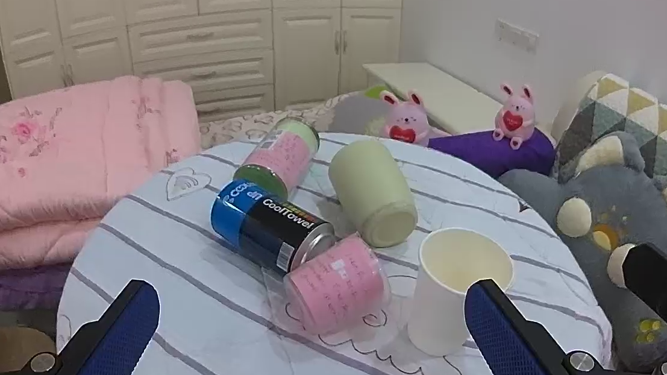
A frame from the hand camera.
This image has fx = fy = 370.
The pale green cup at pixel (369, 183): how wide?
=> 7.1 cm.
Which of the grey plush toy and the pink cup at pixel (342, 284) is at the greater distance from the camera?
=> The grey plush toy.
please estimate depth for the pale green cup at pixel (369, 183)
=> 37.2 cm.
Straight-line distance, the white paper cup at pixel (456, 259) to the pink cup at pixel (342, 284)?
=> 9.2 cm.
